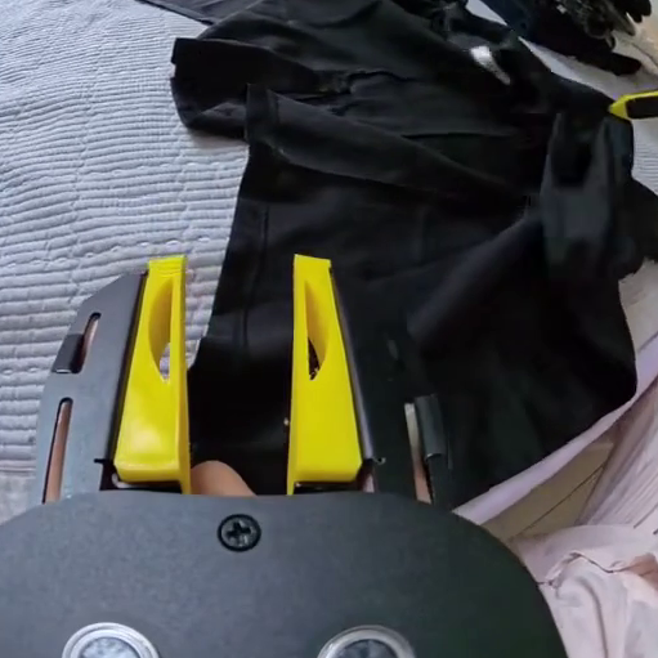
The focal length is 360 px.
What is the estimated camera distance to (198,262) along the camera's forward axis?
0.663ft

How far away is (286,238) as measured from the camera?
0.723 ft

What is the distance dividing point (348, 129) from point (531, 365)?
224 millimetres

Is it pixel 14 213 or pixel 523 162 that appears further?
pixel 523 162

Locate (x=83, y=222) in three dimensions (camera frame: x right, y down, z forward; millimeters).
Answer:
(-156, -63, 187)

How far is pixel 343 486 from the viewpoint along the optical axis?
7.3cm

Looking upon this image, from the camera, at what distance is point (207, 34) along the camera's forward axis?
27.0 centimetres

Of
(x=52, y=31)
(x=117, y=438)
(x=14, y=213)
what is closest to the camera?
(x=117, y=438)

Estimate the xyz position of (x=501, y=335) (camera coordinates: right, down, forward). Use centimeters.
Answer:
(12.3, 0.9, 24.9)

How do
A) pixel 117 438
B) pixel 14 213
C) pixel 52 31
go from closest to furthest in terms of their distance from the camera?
pixel 117 438
pixel 14 213
pixel 52 31

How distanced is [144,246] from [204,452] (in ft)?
0.41

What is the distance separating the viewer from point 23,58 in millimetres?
214

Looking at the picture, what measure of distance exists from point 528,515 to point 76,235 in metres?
0.38

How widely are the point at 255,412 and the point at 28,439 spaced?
12.8cm

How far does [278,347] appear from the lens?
0.651 ft

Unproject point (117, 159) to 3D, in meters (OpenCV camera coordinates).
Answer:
(-0.149, -0.118, 0.207)

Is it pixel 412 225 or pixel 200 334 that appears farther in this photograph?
pixel 412 225

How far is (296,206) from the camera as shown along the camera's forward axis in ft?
0.75

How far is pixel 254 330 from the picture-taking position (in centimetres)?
20.0

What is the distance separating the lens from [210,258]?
0.20 metres

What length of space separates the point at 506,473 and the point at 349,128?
0.28 metres

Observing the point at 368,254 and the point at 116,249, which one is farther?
the point at 368,254

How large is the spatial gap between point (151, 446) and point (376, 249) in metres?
0.20
